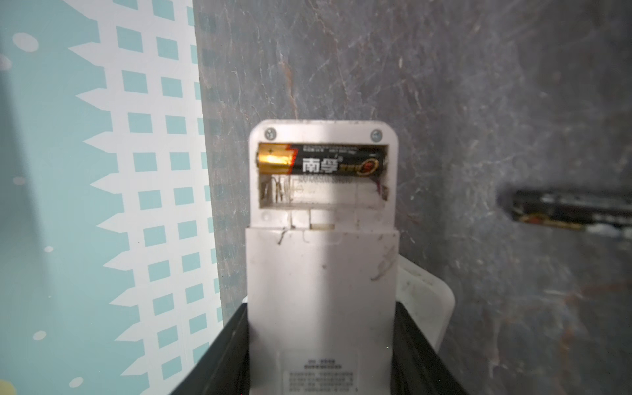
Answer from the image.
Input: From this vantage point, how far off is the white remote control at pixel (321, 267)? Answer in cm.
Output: 7.7
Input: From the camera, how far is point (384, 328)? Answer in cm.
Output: 8.0
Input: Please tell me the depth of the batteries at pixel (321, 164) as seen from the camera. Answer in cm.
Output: 7.5
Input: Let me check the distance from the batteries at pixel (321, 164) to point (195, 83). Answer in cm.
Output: 44.7
